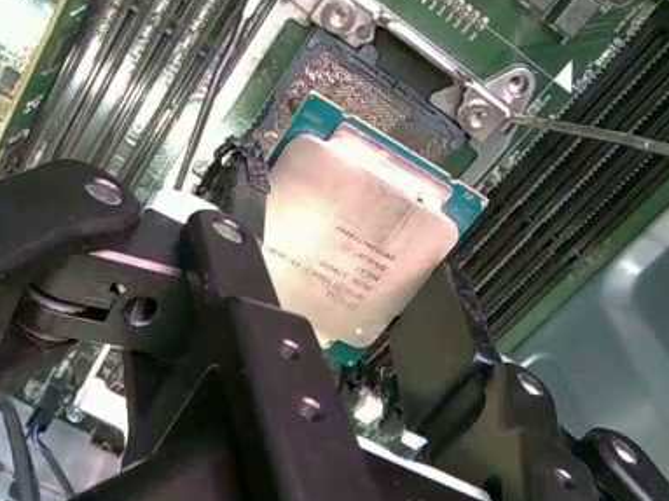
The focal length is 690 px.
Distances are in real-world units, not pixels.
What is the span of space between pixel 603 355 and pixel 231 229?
0.451 feet

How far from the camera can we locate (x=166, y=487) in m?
0.07

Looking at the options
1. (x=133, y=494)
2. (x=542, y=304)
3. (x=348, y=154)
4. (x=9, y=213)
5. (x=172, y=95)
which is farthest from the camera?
(x=542, y=304)

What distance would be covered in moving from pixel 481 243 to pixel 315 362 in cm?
13.8

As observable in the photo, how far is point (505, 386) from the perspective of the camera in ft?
0.40

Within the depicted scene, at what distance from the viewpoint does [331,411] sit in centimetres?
8.2

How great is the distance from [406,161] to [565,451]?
70 millimetres

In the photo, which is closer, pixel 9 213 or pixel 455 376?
pixel 9 213

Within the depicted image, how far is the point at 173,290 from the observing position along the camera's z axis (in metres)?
0.11

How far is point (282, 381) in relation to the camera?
0.268ft

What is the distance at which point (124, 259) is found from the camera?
0.333ft

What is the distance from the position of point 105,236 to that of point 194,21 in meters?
0.10

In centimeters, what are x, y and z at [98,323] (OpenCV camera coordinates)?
(-3.6, 1.1, 10.3)

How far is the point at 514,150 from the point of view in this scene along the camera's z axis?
0.665 feet

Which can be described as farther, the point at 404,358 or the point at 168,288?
the point at 404,358

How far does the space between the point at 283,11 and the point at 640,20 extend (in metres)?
0.09

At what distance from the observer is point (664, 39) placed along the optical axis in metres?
0.19

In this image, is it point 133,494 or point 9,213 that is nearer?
point 133,494

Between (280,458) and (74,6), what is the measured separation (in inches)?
5.14

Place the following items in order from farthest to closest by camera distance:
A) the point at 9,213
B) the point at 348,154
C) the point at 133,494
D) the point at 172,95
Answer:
the point at 172,95 > the point at 348,154 > the point at 9,213 > the point at 133,494

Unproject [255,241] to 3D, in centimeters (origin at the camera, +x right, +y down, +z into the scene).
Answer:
(-1.3, -0.1, 11.7)

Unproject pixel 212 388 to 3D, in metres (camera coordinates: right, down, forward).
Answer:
(-0.016, 0.018, 0.089)

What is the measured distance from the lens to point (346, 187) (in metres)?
0.15
